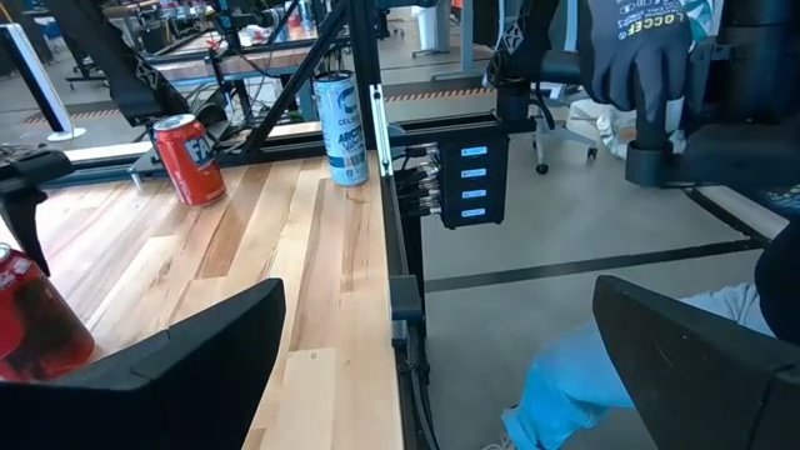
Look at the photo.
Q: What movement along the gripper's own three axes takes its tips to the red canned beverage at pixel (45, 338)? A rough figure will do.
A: Shift 31 cm to the left, 15 cm down and 19 cm forward.
